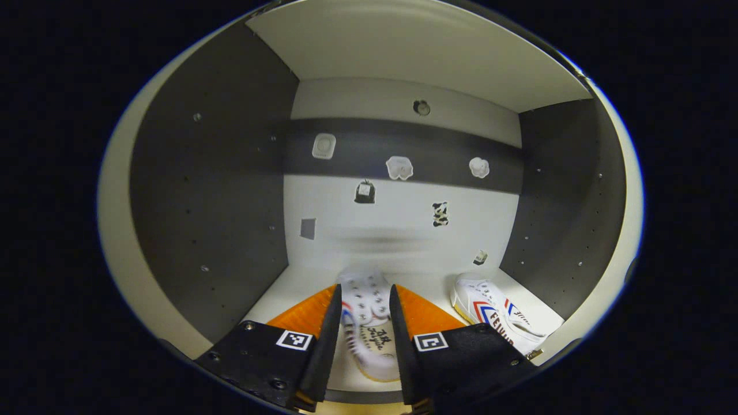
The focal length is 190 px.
Input: What is the depth value of the point at 286,167? Round it.
Output: 29 centimetres
Input: Please report the distance between the lens and the point at 296,213. Round it.
Output: 31 centimetres
Input: Is distance camera to the point at 310,154 smaller than 40 centimetres? (Y/N)
Output: Y
Input: Please report the distance between the lens and the point at 290,250. Round it.
Output: 33 centimetres
Input: Does the camera see the point at 335,173 at a greater distance than the point at 249,111? (Y/N)
Output: Y
Input: Any idea how far the point at 335,173 is from the point at 514,277? Round it.
Output: 44 centimetres
Input: How long would a straight line from the point at 310,154 to the point at 290,250 be? Round it.
Output: 21 centimetres
Input: Depth to the point at 514,277, please. Round it.
Output: 28 centimetres
